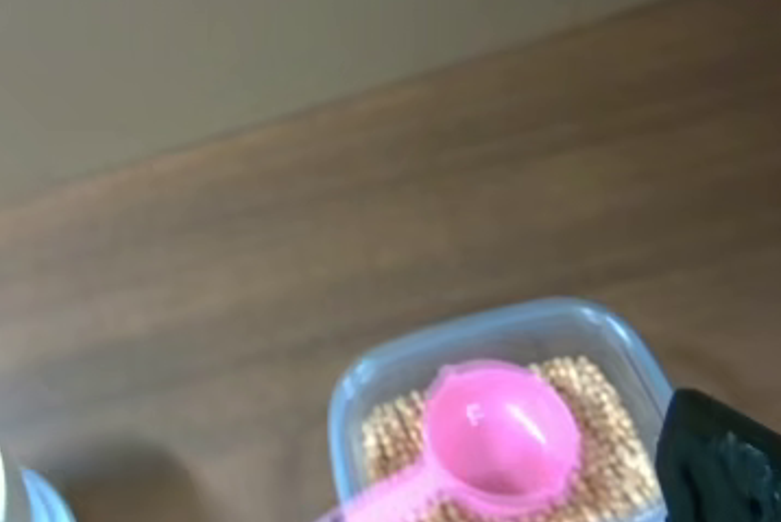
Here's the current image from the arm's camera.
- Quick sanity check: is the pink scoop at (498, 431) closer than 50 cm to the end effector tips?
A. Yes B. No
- A. Yes
